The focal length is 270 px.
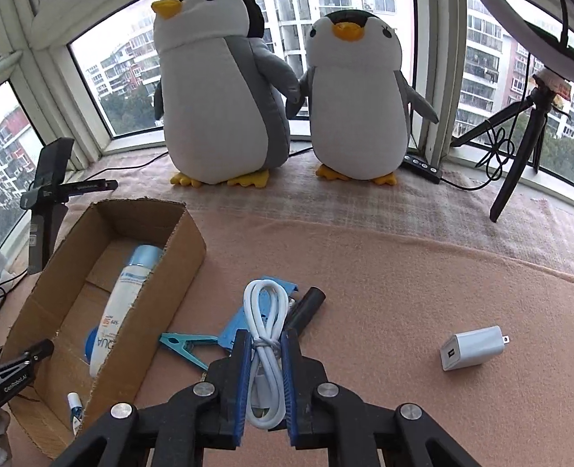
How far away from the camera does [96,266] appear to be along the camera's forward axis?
0.28 metres

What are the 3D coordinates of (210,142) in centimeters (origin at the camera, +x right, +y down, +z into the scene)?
(-9.2, -11.5, 31.2)

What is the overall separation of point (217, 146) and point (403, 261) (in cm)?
24.9

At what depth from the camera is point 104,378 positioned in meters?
0.14

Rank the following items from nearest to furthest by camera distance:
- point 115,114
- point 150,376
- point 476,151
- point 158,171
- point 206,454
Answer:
point 206,454, point 150,376, point 476,151, point 158,171, point 115,114

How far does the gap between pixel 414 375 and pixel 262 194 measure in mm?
265

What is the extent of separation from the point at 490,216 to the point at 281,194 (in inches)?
10.90

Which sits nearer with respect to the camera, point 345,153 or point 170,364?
point 170,364

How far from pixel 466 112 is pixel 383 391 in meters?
0.41

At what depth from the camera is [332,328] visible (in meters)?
0.21

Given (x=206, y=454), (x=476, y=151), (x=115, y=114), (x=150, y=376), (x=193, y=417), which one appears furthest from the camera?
(x=115, y=114)

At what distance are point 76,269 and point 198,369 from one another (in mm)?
210

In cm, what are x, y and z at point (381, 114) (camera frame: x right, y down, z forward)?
(10.3, -13.0, 26.1)

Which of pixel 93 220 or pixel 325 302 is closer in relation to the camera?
pixel 325 302

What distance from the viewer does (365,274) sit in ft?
0.80

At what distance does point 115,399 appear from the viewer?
0.489 feet

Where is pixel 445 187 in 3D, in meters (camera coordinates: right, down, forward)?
(0.217, -0.069, 0.321)

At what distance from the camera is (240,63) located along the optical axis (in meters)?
0.26

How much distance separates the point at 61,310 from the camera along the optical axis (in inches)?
9.24

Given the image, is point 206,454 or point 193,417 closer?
point 193,417

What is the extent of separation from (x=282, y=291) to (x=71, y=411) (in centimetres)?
23.6

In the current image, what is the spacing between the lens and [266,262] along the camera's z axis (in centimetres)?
26.6

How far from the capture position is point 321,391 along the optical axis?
7.2 centimetres
